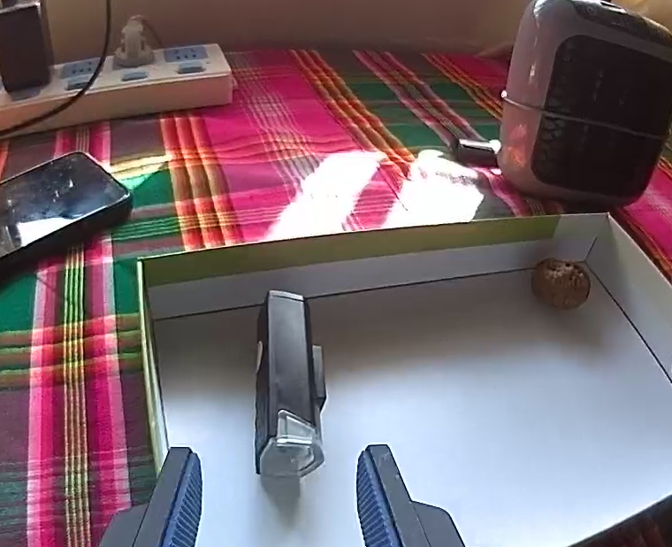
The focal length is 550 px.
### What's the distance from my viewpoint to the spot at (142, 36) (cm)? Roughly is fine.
The depth is 38cm.

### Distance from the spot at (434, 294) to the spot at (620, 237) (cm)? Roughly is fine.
About 11cm, straight-line.

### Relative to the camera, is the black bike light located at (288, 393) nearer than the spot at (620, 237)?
yep

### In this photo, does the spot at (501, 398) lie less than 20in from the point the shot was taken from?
yep

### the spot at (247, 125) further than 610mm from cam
nope

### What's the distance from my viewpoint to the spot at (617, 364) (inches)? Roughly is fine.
About 9in from the camera.

